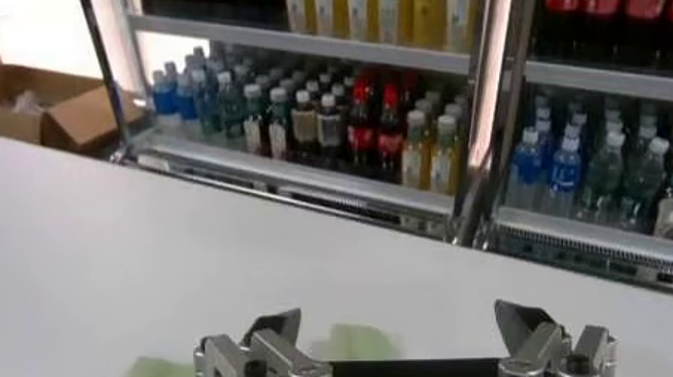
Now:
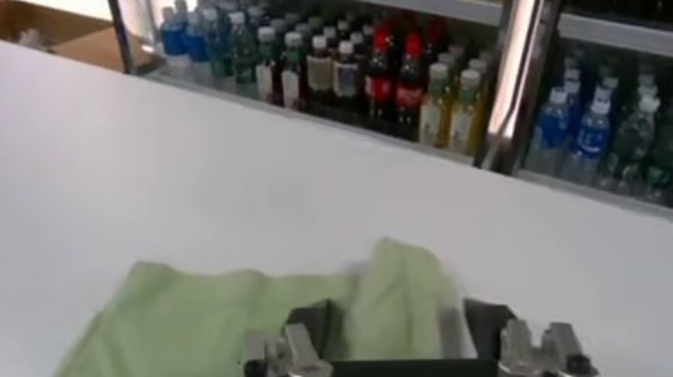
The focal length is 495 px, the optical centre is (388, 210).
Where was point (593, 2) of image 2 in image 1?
[554, 49]
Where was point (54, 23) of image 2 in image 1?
[49, 83]
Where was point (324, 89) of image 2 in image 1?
[309, 140]
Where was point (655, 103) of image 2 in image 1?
[621, 137]
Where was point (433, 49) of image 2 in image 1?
[410, 97]
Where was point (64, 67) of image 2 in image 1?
[64, 155]
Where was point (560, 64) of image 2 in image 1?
[531, 105]
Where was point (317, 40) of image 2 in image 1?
[300, 95]
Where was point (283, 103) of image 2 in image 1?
[271, 154]
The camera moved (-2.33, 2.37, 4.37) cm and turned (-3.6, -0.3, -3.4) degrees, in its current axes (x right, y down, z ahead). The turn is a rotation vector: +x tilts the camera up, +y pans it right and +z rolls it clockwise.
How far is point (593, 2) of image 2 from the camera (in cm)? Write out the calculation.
In image 1: (554, 49)
Lens distortion: small
Corrected for the turn = (554, 49) rotated by (3.6, 0.3, 3.4) degrees = (571, 24)
Shift in x = 571 − 593 = -22 px
Pixels from centre = 571 − 388 = 183 px
Depth = (focal length × move right − pixels from centre × move ahead) / shift = (495 × (-2.33) − 183 × 4.37) / (-22) = (-1153.35 − 799.71) / (-22) = -1953.06 / (-22) = 88.8 cm
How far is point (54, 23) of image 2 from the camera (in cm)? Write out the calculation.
In image 1: (49, 83)
Lens distortion: small
Corrected for the turn = (49, 83) rotated by (3.6, 0.3, 3.4) degrees = (55, 29)
Shift in y = 29 − 23 = 6 px, too small to triangulate
Depth ≈ 218.6 cm
